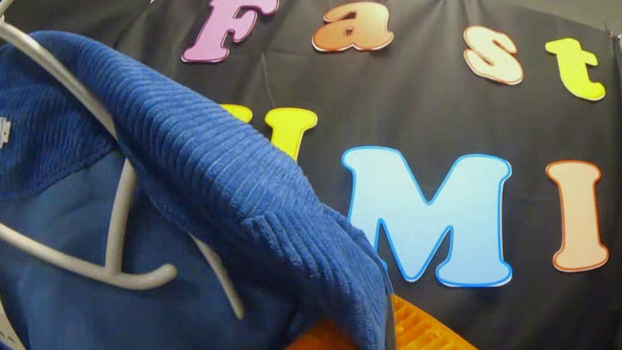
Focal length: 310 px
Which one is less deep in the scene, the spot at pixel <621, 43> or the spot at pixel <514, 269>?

The spot at pixel <514, 269>.

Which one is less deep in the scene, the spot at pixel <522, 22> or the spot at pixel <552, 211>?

The spot at pixel <552, 211>.

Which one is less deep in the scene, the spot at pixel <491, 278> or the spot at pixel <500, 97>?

The spot at pixel <491, 278>.

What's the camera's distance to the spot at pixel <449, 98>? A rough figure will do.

About 63 cm.

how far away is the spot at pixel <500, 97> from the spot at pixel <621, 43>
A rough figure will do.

About 75 cm.

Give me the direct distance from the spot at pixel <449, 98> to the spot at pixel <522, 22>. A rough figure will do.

About 50 cm.

